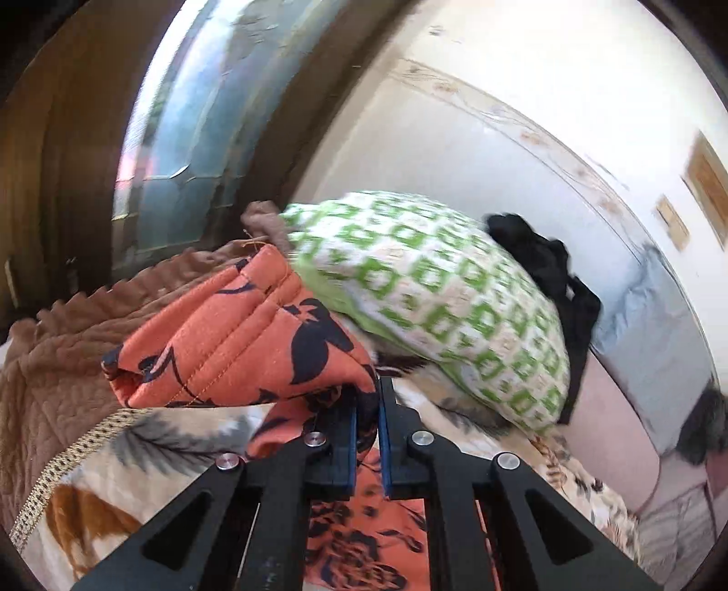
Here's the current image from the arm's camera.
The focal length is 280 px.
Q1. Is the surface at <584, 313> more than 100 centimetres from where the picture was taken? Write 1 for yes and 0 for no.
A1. 0

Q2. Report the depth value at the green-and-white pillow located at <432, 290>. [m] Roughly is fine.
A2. 0.32 metres

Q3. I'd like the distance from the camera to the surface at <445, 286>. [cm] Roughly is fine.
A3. 33 centimetres

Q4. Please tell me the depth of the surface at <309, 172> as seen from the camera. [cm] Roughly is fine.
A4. 84 centimetres

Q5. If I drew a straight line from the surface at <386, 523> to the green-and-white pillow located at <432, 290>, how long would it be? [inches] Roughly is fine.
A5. 10 inches

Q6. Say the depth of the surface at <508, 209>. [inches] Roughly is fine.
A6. 27 inches

